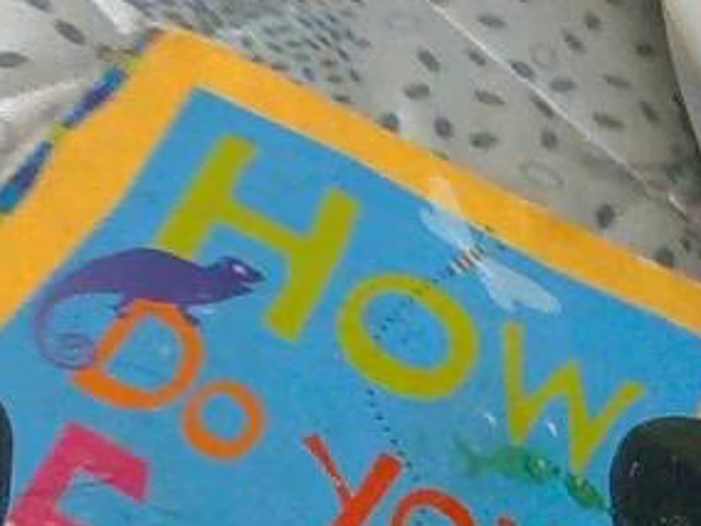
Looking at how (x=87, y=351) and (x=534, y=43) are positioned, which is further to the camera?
(x=534, y=43)

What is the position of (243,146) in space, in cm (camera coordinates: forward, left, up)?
(23.6, 2.6, 2.7)

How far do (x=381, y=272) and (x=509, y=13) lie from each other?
12.2 cm

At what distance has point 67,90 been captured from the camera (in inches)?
9.24

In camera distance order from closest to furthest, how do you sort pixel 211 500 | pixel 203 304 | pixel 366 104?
pixel 211 500 < pixel 203 304 < pixel 366 104

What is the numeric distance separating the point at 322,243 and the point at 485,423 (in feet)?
0.18

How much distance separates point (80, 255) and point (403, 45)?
0.12 metres

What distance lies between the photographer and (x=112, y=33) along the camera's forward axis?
252 mm

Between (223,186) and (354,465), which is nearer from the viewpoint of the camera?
(354,465)

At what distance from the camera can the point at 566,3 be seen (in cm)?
32.1

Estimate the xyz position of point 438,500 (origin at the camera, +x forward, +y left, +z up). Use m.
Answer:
(0.189, -0.017, -0.045)

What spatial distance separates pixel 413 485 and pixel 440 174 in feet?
0.29

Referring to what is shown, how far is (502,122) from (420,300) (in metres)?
0.08

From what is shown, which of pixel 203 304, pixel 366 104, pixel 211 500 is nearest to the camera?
pixel 211 500

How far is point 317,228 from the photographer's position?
0.23 m

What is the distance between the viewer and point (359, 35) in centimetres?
28.3

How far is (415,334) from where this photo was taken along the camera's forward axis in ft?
0.71

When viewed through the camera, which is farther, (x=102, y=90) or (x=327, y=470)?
(x=102, y=90)

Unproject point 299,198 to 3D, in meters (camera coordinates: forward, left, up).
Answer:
(0.230, 0.012, 0.014)

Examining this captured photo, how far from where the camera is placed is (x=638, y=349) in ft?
0.77

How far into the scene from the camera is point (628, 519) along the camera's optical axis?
0.337 feet

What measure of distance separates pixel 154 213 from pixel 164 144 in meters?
0.02

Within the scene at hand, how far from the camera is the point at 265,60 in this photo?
0.866ft
